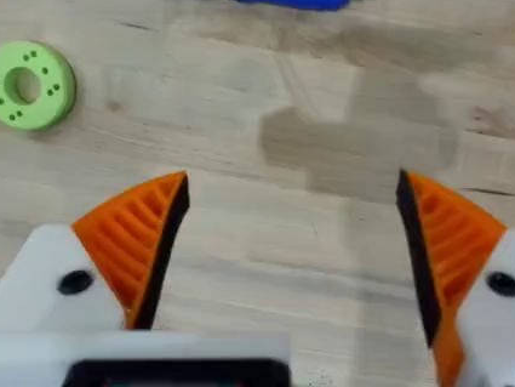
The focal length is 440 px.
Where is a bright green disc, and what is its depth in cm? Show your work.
Location: (18, 55)
Opposite edges: (27, 41), (27, 129)
Size in the image = 129 - 41 = 88 px
Real size ≈ 8.7 cm
Depth = focal length · real size / size in the image = 440 · 8.7 / 88 = 43.5 cm
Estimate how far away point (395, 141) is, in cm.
46.6
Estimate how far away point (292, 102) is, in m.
0.46
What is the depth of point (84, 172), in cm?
48.1
